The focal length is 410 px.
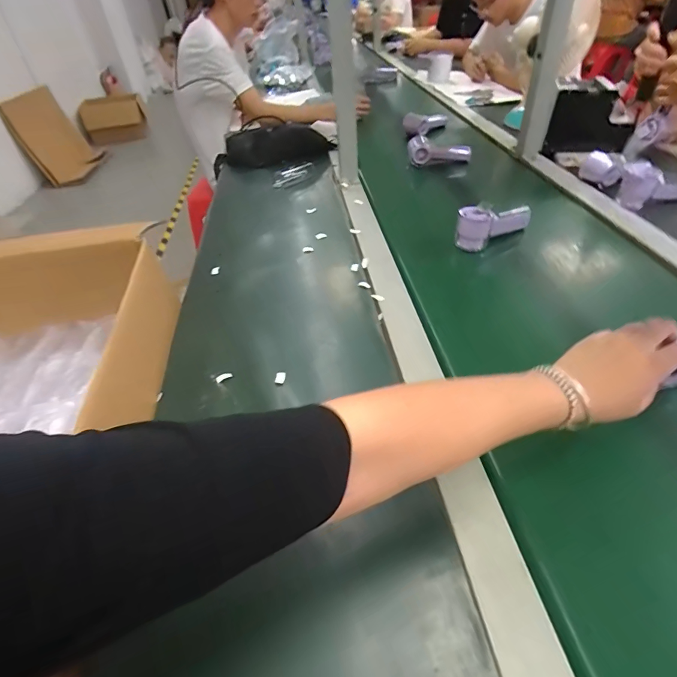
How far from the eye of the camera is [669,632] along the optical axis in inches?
16.72

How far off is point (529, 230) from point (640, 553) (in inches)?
36.75

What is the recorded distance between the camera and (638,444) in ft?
1.65

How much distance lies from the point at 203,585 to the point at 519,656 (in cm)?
22.8

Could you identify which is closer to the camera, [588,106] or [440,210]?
[588,106]

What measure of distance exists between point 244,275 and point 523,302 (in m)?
0.51

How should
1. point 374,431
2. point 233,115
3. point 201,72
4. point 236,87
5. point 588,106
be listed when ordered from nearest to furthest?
1. point 374,431
2. point 588,106
3. point 201,72
4. point 236,87
5. point 233,115

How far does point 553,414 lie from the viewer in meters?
0.33

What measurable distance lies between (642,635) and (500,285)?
1.673 ft

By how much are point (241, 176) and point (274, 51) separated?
135.9 cm

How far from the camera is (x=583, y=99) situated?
0.90m

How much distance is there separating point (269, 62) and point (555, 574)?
2.23 metres

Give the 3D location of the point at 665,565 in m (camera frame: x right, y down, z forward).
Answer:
(0.365, 0.253, 0.455)

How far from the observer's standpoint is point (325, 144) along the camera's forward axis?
1181 mm

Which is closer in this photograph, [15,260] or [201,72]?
[15,260]

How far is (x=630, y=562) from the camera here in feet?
1.55

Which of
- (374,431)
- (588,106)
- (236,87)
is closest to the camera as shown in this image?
(374,431)

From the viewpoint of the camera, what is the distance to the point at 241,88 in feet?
4.71

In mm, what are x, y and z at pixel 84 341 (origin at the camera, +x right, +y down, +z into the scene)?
(-428, 6, 685)

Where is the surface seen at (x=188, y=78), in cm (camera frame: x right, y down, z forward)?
(-47.6, -82.6, 129.2)

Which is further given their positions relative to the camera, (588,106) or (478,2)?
(478,2)

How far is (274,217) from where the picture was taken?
2.929ft

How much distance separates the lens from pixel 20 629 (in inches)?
8.02
